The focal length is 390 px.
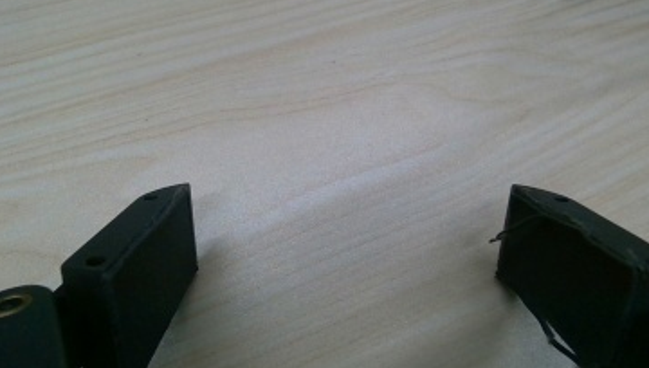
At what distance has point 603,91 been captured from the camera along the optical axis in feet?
0.443

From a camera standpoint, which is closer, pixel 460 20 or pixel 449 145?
pixel 449 145

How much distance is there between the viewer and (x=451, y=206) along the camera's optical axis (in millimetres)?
113

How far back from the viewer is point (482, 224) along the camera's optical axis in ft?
0.363

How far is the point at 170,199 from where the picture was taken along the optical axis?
0.269 ft

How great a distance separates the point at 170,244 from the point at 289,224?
0.123 ft

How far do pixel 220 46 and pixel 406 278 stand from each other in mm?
105

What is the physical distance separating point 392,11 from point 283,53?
0.047m

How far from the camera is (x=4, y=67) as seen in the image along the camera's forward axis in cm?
13.7

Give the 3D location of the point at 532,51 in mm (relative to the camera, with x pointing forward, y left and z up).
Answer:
(144, -75, 48)

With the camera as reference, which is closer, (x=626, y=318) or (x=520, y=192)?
(x=626, y=318)

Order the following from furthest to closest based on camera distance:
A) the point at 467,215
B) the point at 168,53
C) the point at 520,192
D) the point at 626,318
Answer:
the point at 168,53
the point at 467,215
the point at 520,192
the point at 626,318

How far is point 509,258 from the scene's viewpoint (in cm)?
8.9

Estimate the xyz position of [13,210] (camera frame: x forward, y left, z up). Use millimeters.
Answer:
(111, 91, -8)

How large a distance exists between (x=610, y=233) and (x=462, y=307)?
0.132 ft

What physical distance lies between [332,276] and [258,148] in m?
0.046

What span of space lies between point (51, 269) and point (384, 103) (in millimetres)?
110

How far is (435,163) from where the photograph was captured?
4.74 inches

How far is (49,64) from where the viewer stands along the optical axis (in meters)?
0.139

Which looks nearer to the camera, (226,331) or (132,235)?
(132,235)

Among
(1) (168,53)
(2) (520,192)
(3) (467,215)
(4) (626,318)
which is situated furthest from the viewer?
(1) (168,53)

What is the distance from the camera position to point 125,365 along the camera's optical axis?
0.064 m

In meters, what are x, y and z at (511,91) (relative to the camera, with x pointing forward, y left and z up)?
(0.135, -0.063, 0.032)
